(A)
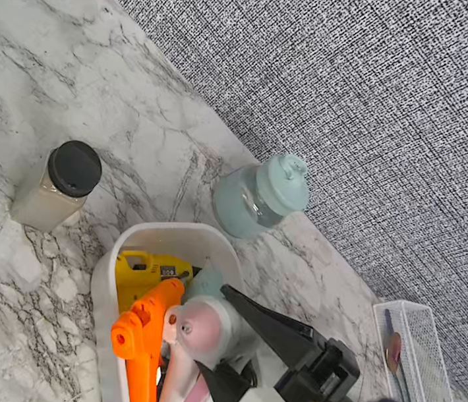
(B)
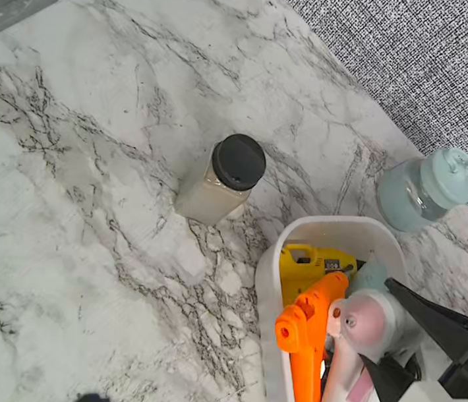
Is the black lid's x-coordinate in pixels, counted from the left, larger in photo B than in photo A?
yes
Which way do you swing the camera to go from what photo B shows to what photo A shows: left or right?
right
